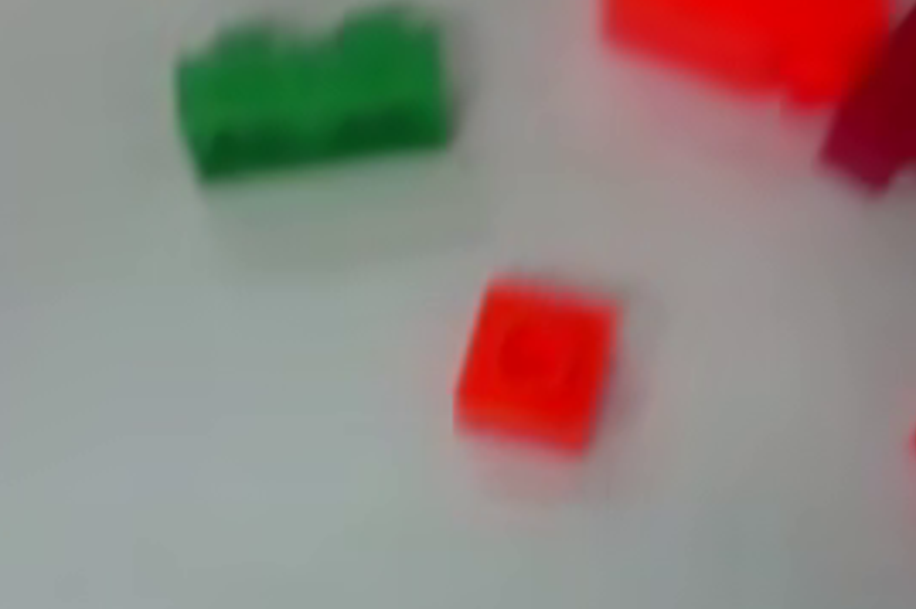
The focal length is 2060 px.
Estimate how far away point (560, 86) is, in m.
0.250
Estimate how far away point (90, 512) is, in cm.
24.3
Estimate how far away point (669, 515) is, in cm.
23.7
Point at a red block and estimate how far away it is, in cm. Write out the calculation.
Location: (543, 345)
Edges: (518, 438), (555, 290)
Size in the image = √((555 - 518)² + (438 - 290)²) = 153 px
Real size ≈ 1.8 cm
Depth = focal length × real size / size in the image = 2060 × 1.8 / 153 = 24.2 cm
